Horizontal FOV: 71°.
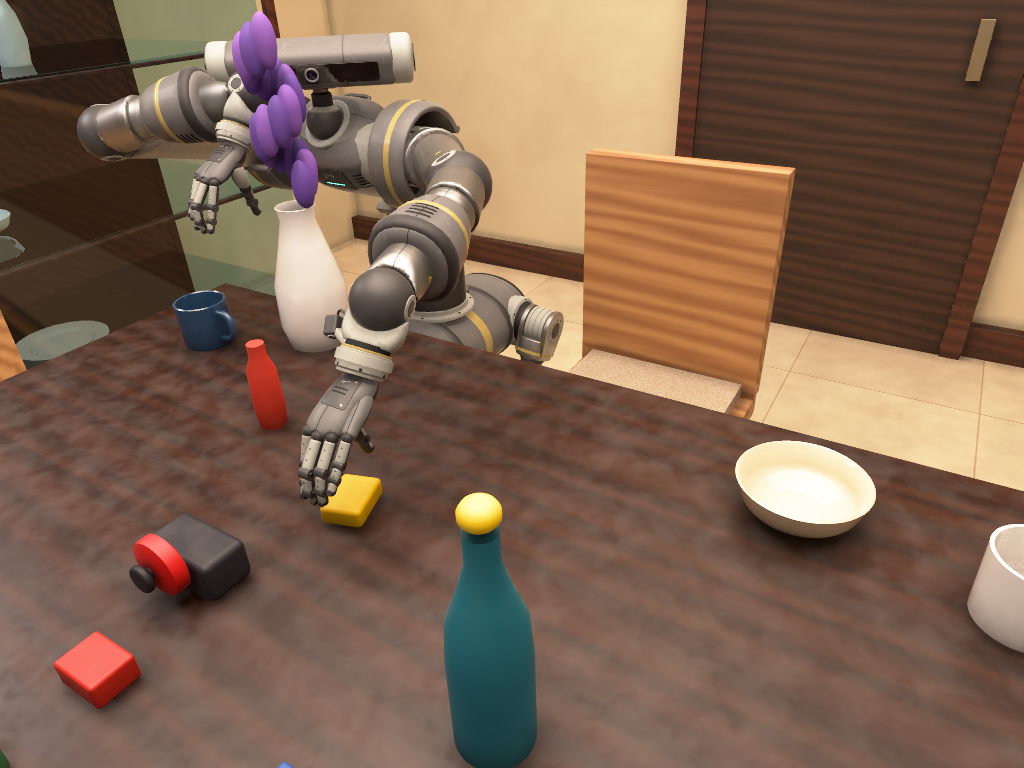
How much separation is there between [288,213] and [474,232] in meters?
2.560

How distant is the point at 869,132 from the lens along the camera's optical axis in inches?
96.73

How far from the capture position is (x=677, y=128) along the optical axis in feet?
9.113

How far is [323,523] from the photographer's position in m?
0.856

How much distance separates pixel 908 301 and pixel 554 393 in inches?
82.98

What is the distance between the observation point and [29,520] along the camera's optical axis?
0.879 m

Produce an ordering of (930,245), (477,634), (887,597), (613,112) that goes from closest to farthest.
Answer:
(477,634), (887,597), (930,245), (613,112)

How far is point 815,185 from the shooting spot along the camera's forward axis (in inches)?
103.28

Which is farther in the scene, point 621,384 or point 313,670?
point 621,384

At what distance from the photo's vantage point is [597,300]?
1757mm

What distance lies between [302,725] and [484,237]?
10.329 ft

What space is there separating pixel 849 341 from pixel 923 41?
1054mm

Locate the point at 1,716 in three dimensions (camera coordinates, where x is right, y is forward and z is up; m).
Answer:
(-0.461, 0.648, -0.300)

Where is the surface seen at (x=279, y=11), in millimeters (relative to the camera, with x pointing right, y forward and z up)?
(-1052, 3250, 1686)

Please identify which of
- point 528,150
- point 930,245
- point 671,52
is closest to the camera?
point 930,245

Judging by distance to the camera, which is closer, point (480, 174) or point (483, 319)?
point (480, 174)

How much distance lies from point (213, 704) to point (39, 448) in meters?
0.571

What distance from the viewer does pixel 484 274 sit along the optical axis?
78.89 inches

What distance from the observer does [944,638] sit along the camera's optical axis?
0.685 metres

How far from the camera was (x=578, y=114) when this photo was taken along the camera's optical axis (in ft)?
10.027

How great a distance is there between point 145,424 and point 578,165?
248.7cm

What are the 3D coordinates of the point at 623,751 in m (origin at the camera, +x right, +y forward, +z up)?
(0.093, 0.600, -0.307)

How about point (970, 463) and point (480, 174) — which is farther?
point (970, 463)
